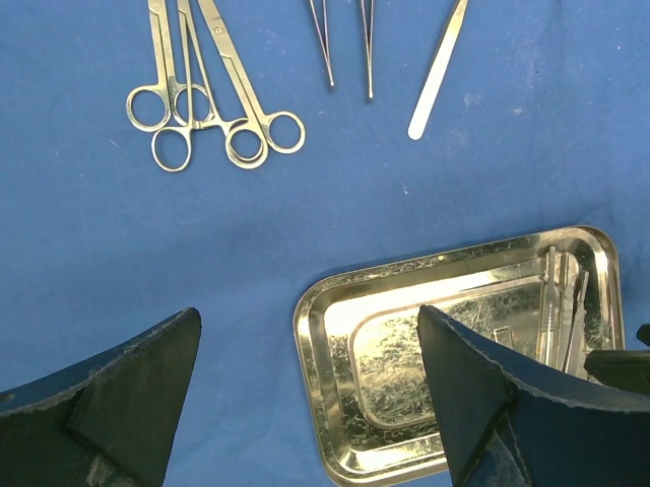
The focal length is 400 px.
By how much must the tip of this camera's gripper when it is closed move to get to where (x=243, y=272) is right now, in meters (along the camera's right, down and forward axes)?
(-0.052, -0.007, 0.120)

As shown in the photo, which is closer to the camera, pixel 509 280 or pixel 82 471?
pixel 82 471

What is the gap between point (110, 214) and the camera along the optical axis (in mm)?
254

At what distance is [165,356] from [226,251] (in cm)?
15.6

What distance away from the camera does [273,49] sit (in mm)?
256

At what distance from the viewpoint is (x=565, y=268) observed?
0.30 m

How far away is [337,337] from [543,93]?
0.23 meters

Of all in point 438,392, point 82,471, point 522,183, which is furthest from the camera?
point 522,183

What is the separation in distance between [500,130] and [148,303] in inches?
10.67

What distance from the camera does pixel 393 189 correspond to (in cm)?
27.5

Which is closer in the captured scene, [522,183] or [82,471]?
[82,471]

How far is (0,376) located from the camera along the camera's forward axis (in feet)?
0.85

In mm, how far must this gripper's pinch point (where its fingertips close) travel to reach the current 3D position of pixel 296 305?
129

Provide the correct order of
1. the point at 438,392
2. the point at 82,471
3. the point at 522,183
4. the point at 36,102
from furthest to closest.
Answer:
the point at 522,183, the point at 36,102, the point at 438,392, the point at 82,471

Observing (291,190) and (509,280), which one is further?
(509,280)

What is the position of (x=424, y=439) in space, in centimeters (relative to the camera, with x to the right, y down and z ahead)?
(7.1, 14.8, 30.0)

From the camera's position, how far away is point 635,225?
300mm

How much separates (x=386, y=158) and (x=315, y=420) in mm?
193

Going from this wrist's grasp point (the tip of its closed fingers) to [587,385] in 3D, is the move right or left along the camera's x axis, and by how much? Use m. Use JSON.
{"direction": "right", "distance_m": 0.058}

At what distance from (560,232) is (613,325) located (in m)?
0.09

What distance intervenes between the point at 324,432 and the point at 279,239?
0.474ft

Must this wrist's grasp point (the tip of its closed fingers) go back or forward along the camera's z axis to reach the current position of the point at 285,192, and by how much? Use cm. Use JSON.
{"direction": "forward", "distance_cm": 11.8}

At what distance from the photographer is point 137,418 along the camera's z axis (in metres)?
0.10

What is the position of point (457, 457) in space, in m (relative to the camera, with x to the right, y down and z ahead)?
(0.034, 0.057, 0.107)

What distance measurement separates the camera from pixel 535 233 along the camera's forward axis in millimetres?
289

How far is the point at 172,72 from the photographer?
0.818ft

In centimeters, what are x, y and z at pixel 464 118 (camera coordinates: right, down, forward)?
(9.3, -9.0, 27.6)
